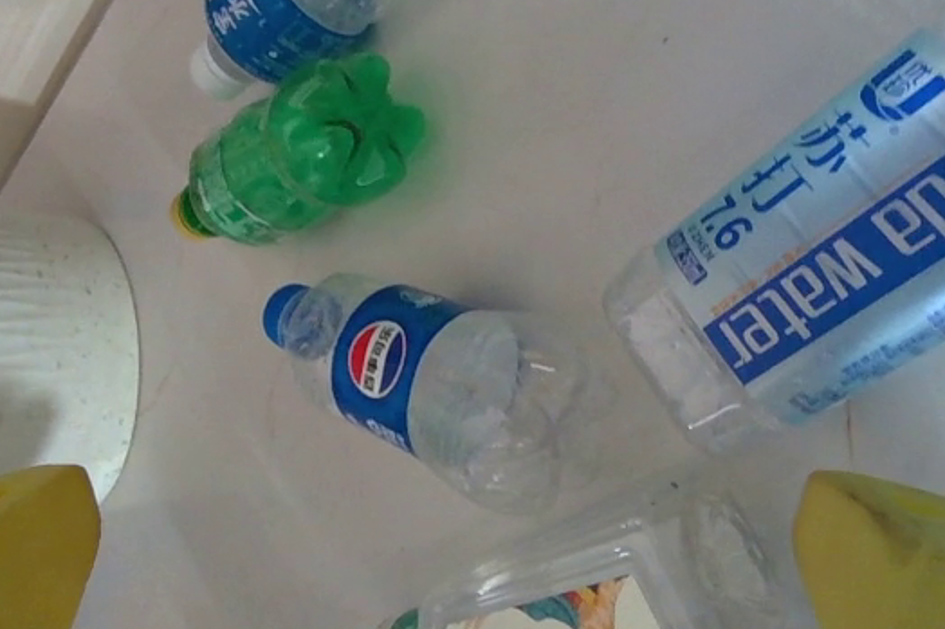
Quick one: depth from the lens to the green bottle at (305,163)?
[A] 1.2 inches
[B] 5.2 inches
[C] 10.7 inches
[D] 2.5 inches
[C] 10.7 inches

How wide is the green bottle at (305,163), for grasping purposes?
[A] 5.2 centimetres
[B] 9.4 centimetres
[A] 5.2 centimetres

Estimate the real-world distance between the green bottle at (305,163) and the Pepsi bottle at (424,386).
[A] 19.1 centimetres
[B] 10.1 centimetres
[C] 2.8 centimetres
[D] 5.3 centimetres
[B] 10.1 centimetres

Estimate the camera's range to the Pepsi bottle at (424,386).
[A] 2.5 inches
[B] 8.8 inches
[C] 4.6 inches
[B] 8.8 inches

